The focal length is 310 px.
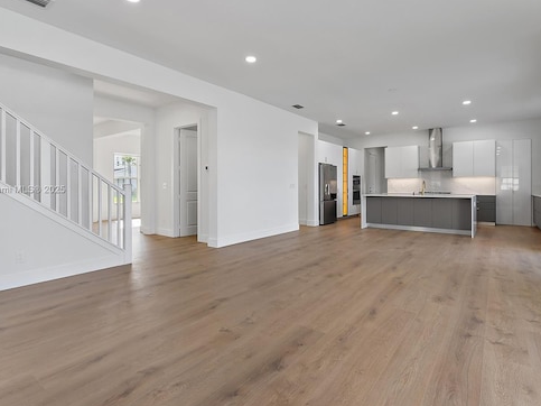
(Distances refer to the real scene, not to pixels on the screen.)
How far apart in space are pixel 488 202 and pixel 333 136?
525 cm

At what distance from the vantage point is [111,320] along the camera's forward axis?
8.84 feet

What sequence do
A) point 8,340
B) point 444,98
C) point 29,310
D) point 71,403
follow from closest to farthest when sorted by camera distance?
point 71,403, point 8,340, point 29,310, point 444,98

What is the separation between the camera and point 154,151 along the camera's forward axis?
7292 mm

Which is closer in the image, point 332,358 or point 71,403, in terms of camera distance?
point 71,403

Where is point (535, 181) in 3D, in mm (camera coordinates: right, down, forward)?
(7199, -599, 8121)

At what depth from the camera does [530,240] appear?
6064mm

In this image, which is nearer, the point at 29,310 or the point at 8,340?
the point at 8,340

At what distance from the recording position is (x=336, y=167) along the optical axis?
31.6 ft

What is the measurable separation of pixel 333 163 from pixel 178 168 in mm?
4870

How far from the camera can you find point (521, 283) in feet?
11.4

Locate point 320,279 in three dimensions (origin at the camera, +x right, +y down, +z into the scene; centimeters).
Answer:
(61, 91, 372)

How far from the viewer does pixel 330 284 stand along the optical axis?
3.55 metres

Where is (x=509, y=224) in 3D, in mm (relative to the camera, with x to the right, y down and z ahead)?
(6672, 600, 8448)

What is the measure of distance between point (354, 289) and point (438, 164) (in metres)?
7.44

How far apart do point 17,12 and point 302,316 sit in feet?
13.7

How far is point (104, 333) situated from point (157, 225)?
5.23m

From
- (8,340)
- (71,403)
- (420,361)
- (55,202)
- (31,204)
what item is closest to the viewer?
(71,403)

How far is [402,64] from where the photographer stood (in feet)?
14.4

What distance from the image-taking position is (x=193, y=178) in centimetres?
721

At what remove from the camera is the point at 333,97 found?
20.1ft

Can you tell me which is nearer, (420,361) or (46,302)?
(420,361)

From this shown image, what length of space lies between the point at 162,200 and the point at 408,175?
7.33 metres
